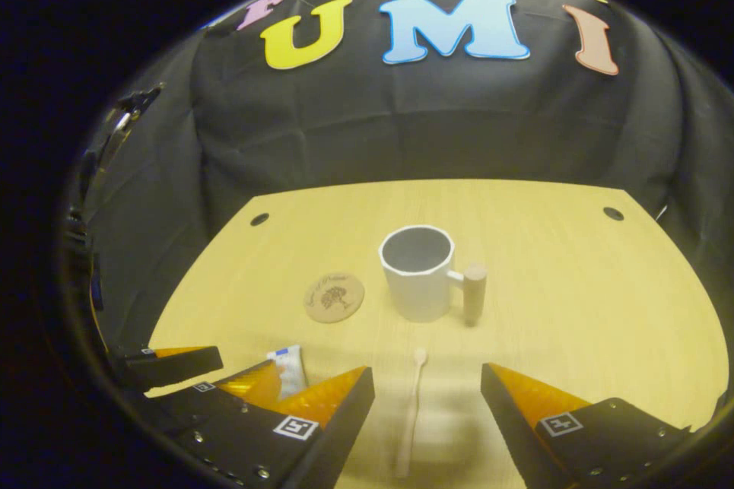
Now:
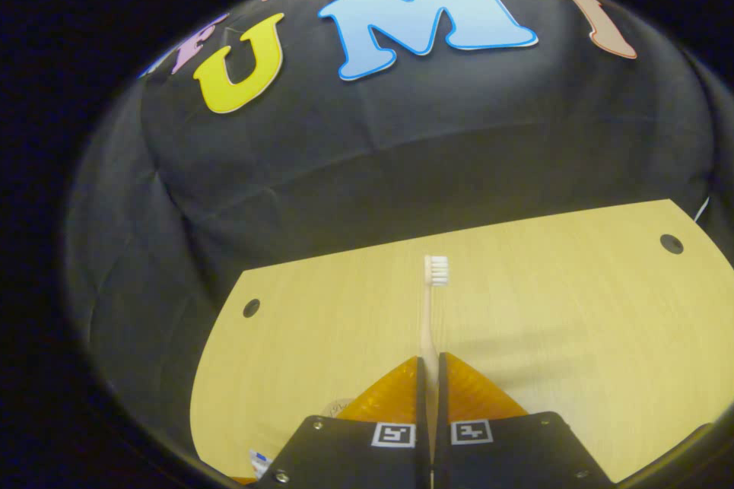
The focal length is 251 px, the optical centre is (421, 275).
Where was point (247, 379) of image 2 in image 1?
[256, 257]
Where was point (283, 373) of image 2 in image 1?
[292, 248]
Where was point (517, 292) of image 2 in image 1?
[477, 214]
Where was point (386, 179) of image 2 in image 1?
[396, 136]
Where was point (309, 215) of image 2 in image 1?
[328, 157]
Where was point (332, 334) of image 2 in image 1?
[339, 225]
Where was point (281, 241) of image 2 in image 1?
[295, 177]
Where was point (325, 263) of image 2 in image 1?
[336, 189]
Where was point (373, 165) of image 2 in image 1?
[390, 125]
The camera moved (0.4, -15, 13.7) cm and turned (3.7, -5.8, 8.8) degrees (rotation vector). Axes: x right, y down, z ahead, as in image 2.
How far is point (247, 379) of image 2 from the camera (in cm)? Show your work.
In image 1: (256, 257)
Lens distortion: too large to triangulate
Depth by eye ≈ 28.5 cm
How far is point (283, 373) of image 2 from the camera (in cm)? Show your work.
In image 1: (292, 248)
Lens distortion: too large to triangulate
Depth by eye ≈ 28.6 cm
